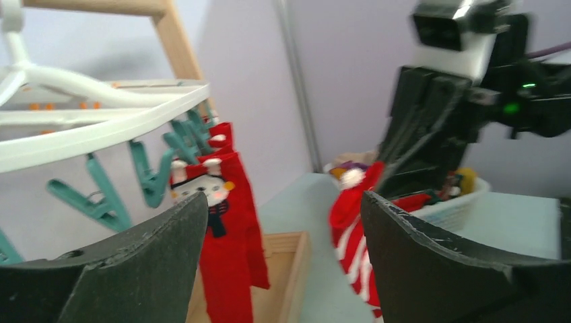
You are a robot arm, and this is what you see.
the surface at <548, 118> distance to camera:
11.0 inches
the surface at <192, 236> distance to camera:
4.9 inches
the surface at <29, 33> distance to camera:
18.7 inches
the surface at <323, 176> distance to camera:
40.3 inches
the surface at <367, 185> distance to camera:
8.6 inches
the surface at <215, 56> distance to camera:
29.8 inches
